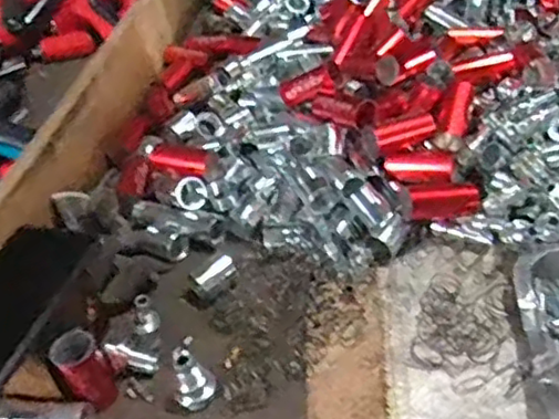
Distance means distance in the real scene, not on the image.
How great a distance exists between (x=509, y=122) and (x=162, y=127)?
1.224ft

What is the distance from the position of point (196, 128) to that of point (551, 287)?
40.5cm

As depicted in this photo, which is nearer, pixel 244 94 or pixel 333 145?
pixel 333 145

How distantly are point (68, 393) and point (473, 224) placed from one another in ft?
1.155

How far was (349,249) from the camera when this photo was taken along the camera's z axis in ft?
1.965

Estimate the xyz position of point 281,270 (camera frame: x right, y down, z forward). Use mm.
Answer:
(2, 49, 564)

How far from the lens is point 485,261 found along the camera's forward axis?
576 mm

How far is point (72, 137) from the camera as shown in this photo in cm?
68.5

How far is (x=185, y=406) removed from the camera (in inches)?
20.18

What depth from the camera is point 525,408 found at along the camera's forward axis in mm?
472

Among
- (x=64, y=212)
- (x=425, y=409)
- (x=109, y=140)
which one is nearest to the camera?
(x=425, y=409)

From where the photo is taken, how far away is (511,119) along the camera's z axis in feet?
1.973

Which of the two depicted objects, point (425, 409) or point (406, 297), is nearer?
point (425, 409)

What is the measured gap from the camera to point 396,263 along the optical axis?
23.28 inches

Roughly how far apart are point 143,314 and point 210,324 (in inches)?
2.15

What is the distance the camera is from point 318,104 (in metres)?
0.666

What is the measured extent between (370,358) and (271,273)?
9.9cm

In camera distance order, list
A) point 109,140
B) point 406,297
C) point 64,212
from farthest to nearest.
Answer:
1. point 109,140
2. point 64,212
3. point 406,297

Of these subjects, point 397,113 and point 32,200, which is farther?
point 397,113

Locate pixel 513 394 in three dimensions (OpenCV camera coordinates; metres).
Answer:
(0.163, 0.128, 0.483)

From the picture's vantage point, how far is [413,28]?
2.684ft

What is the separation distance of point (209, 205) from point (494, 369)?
11.68 inches

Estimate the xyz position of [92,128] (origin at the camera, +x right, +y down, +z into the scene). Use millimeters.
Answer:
(-194, -84, 720)
